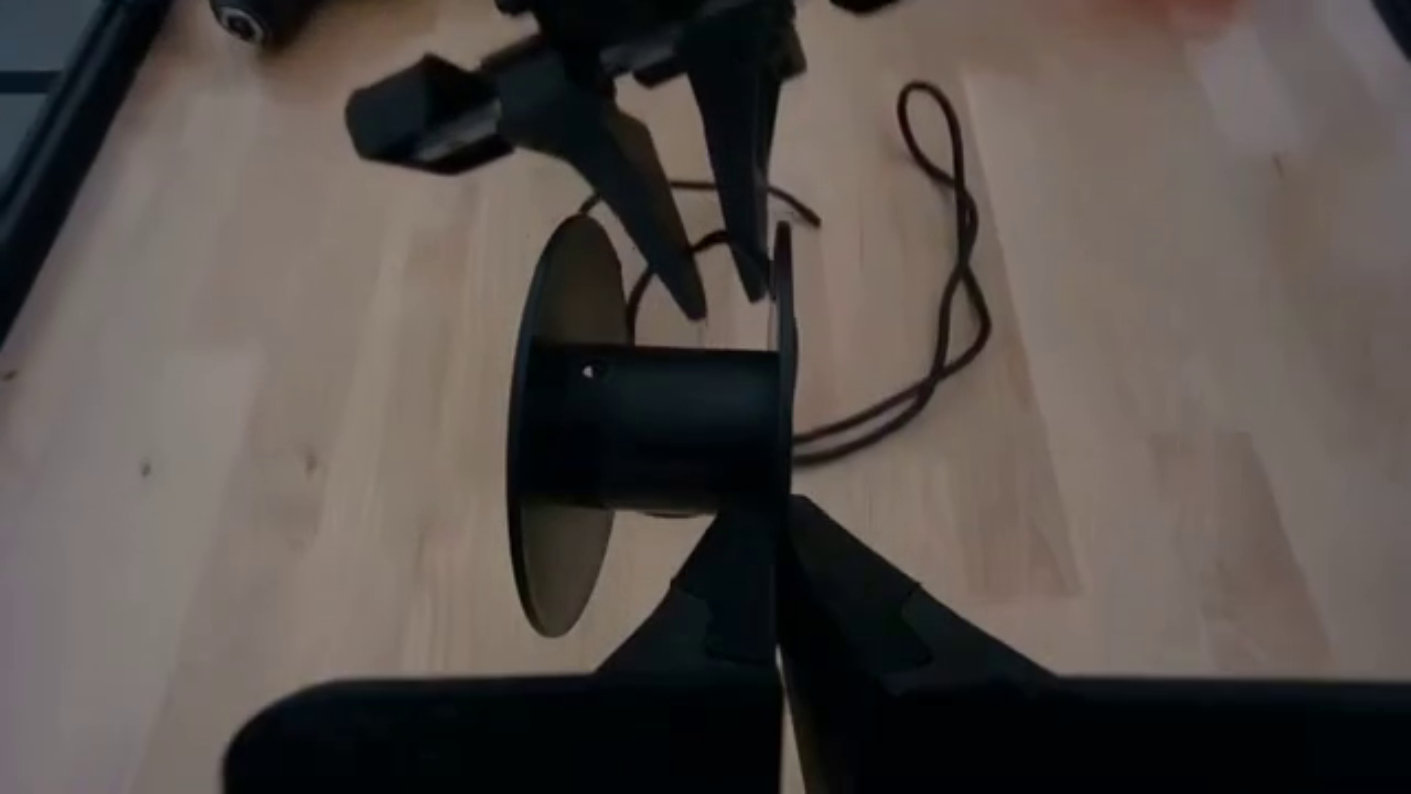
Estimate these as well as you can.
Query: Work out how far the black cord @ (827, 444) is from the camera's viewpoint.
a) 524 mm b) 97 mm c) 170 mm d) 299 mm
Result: d)
